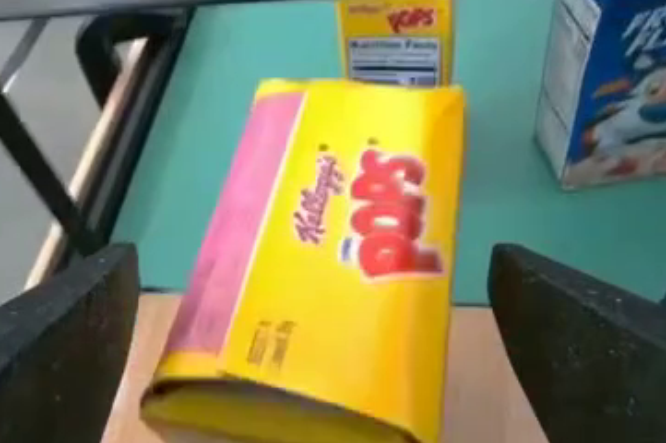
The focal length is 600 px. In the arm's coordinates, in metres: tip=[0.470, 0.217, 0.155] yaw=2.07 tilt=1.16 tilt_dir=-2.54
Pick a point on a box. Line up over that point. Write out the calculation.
Box: pixel (665, 41)
Spot straight below the gripper: below the image
Gap right in the image ≈ 0.131 m
Gap up in the image ≈ 0.129 m
Image right, in the arm's axes = (cos(yaw), sin(yaw)) = (cos(2.07), sin(2.07)) = (-0.479, 0.878)
Image up, in the arm's axes = (-sin(yaw), cos(yaw)) = (-0.878, -0.479)
Move = gap right · image right + gap up · image up = 0.131 · (-0.479, 0.878) + 0.129 · (-0.878, -0.479) = (-0.176, 0.053) m
New position = tip + move = (0.470, 0.217) + (-0.176, 0.053) = (0.294, 0.270) m
Distance to move = √((-0.176)² + 0.053²) = 0.184 m
Lined up before moving (within 0.02 m)? 0.184 ≥ 0.02, so no
